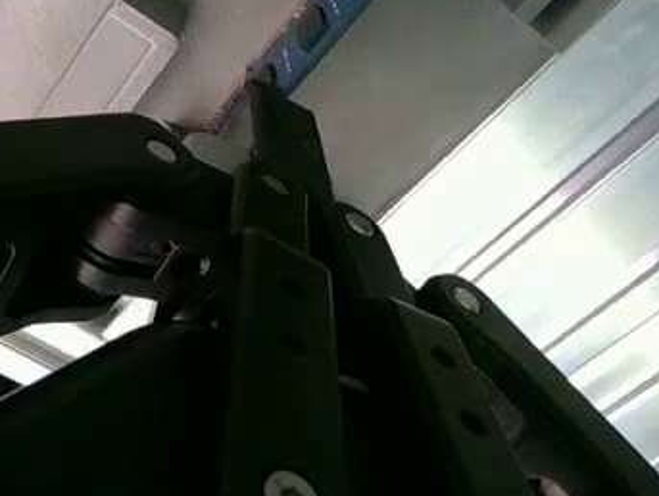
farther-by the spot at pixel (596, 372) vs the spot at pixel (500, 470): 186mm
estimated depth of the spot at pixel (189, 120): 194mm
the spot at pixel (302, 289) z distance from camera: 99mm
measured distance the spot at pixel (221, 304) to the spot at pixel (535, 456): 51mm
